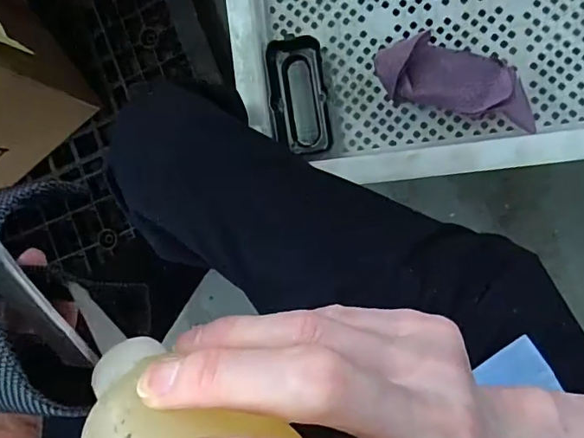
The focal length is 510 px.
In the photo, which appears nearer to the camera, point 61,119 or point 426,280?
point 426,280

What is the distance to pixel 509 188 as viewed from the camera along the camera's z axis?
3.019 feet

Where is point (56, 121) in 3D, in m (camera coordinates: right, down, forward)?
(-0.384, -0.159, 0.834)

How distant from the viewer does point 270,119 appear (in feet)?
1.535

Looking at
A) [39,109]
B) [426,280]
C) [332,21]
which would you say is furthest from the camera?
[39,109]

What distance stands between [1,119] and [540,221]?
35.27 inches

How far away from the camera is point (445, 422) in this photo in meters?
0.157

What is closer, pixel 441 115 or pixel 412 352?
pixel 412 352

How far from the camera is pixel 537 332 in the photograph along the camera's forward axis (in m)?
0.377

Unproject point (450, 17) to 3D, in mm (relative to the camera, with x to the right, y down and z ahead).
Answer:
(143, -182, 466)

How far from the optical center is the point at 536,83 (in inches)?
18.03

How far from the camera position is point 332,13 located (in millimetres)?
484

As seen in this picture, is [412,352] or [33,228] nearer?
[412,352]

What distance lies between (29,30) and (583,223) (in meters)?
1.018

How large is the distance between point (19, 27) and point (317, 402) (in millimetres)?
939

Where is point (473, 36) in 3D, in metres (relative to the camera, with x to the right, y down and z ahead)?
(0.163, -0.164, 0.464)

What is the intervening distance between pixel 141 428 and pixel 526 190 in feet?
2.942

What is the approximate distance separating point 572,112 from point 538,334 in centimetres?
20.5

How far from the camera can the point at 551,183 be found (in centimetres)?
90.2

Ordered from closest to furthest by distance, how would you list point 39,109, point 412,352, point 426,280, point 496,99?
1. point 412,352
2. point 426,280
3. point 496,99
4. point 39,109

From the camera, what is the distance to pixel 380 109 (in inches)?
18.96

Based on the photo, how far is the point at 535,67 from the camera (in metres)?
0.456

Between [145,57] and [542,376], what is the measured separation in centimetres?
78.8
